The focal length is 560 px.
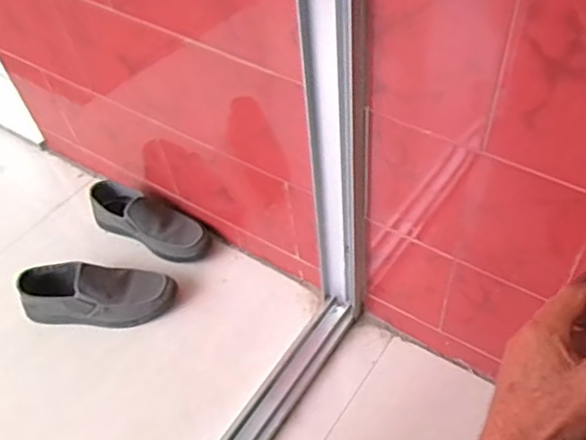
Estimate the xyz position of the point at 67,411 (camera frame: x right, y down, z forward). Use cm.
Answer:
(-38.9, 33.5, 99.0)

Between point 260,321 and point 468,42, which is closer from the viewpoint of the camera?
point 468,42

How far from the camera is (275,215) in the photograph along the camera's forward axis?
1.016 metres

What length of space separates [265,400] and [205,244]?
36.0 centimetres

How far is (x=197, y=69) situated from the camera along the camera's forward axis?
54.84 inches

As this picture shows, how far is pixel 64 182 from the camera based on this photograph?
135.8 centimetres

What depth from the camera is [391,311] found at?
0.991m

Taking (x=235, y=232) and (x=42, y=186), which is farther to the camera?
(x=42, y=186)

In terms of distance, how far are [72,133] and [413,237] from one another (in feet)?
2.714

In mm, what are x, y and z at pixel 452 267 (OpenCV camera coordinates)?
(238, 70, 806)

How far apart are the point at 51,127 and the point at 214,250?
0.475 metres

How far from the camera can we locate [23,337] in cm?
107.4

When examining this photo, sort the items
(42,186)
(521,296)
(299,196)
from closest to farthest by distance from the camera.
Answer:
(521,296), (299,196), (42,186)

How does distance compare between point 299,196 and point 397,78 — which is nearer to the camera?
point 397,78

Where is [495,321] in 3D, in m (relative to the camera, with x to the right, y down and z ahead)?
(0.305, 0.153, 0.802)

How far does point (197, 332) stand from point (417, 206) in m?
0.519

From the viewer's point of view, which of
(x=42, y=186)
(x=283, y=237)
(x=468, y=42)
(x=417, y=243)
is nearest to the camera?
(x=468, y=42)

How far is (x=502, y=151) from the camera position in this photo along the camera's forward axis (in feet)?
2.031

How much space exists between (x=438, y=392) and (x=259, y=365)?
0.337 m

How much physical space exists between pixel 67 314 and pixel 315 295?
45.2 cm

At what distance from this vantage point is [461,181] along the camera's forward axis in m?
0.694

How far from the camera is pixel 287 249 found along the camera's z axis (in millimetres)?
1050

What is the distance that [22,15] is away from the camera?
106.3 cm
